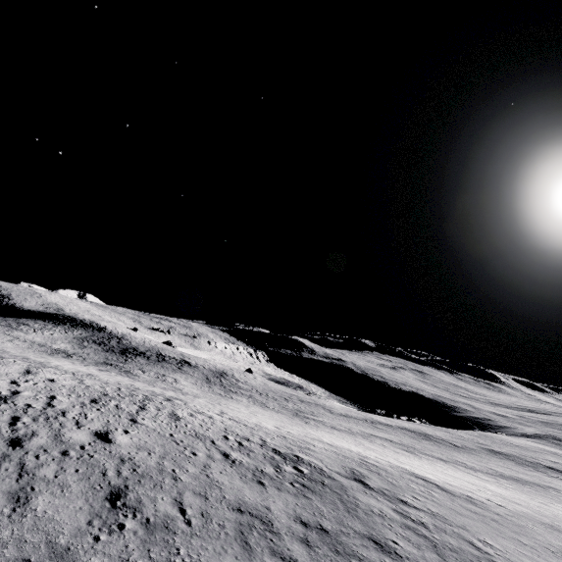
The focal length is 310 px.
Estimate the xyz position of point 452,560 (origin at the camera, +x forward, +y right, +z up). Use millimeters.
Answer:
(10554, 5652, -9285)

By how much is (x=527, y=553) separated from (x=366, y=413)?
53.5 metres

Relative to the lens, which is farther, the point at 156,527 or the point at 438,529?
the point at 438,529

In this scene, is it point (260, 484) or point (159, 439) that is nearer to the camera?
point (260, 484)

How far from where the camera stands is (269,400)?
51.2 metres

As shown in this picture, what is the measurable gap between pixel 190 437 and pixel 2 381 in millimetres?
11423

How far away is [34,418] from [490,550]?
62.8 feet

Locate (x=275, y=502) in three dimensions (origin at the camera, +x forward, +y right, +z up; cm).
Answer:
(1153, -24, -818)

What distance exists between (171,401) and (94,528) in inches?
662

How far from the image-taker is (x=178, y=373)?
2254 inches

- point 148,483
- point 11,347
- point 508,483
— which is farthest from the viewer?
point 11,347

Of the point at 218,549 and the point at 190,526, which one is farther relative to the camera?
the point at 190,526

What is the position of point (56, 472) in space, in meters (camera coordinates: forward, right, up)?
(10.20, -7.43, -6.36)

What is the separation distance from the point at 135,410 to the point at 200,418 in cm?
431

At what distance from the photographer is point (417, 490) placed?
1668 cm

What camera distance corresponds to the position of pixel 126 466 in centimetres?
1157

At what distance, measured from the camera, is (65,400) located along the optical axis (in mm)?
16840

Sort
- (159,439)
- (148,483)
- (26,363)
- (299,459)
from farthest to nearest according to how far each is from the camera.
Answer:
(26,363), (299,459), (159,439), (148,483)

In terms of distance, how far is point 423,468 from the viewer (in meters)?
25.2

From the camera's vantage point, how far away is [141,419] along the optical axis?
17042mm

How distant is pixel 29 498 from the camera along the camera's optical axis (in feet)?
28.6

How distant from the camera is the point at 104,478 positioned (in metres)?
10.5

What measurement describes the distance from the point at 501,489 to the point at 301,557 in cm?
2450
